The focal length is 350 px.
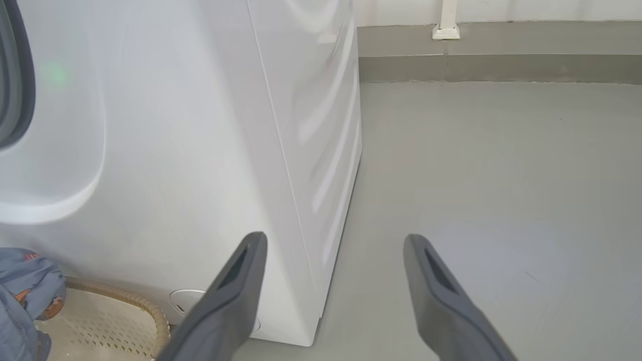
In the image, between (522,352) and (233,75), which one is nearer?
(233,75)

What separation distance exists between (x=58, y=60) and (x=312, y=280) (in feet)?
0.958

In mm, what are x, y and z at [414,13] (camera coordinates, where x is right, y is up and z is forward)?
(250, 448, 939)

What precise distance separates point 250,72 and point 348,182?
36.8 centimetres

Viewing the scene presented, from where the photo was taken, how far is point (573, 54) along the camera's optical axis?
77.3 centimetres

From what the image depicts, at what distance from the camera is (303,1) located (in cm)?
29.5

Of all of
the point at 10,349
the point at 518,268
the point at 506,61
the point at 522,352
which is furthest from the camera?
the point at 506,61

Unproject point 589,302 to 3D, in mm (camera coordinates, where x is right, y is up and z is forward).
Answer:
(323, -147, 411)

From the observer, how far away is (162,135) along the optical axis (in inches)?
8.69

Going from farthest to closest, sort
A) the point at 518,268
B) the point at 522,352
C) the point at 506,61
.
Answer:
the point at 506,61 > the point at 518,268 > the point at 522,352

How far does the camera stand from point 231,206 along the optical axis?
0.252 meters

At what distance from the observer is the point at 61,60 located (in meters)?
0.219

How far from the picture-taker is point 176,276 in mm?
343

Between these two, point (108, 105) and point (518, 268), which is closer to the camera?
point (108, 105)

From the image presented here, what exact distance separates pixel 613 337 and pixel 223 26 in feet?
1.616

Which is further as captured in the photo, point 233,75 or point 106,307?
point 106,307

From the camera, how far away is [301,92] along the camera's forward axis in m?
0.306

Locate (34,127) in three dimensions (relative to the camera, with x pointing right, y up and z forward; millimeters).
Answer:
(-223, 41, 270)

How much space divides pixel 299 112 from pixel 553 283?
15.32 inches

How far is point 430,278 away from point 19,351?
391mm

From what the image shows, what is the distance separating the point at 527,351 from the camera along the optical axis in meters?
0.378

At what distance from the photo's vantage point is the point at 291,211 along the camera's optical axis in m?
0.302

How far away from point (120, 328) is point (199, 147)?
30.4cm
